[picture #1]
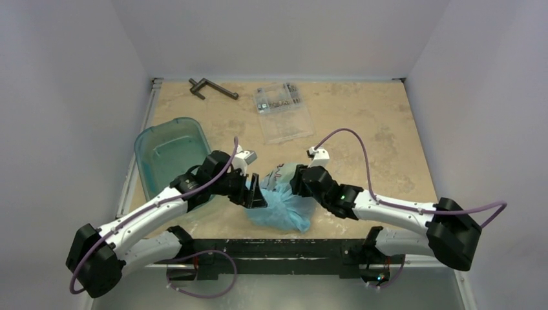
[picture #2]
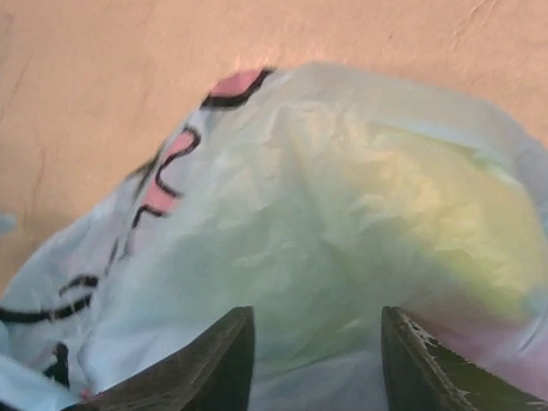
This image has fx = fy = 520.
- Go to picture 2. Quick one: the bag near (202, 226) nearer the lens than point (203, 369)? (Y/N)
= N.
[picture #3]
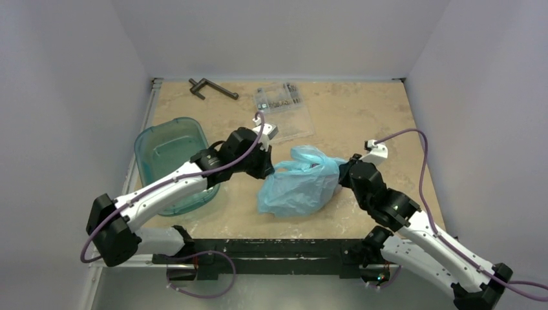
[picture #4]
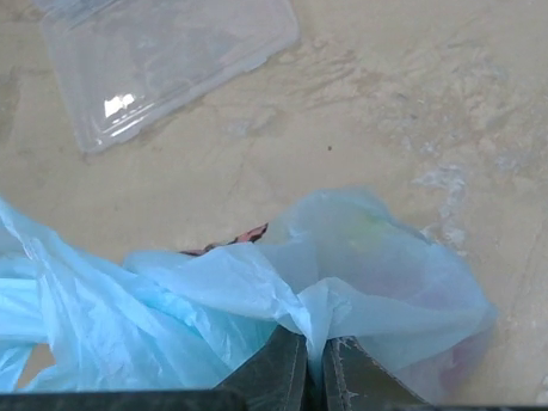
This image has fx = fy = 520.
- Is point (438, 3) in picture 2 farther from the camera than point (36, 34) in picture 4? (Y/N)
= N.
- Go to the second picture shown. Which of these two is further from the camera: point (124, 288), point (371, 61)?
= point (371, 61)
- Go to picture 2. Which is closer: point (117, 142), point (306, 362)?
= point (306, 362)
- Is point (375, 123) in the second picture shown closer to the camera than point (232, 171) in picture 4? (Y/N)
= Y.
